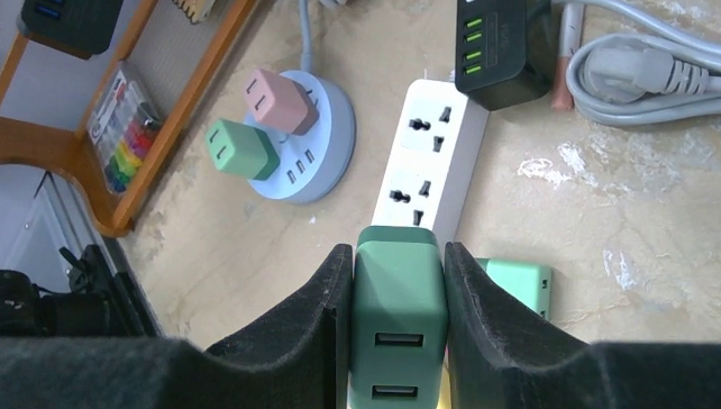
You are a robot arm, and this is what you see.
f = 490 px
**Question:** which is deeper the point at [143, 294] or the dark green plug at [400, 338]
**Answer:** the point at [143, 294]

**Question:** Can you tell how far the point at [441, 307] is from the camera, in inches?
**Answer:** 4.5 in

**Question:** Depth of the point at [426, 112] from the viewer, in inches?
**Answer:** 12.6 in

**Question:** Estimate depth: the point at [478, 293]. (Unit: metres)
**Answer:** 0.098 m

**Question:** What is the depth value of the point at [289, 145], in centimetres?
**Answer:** 40.2 cm

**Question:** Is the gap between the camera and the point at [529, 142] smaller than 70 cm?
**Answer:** yes

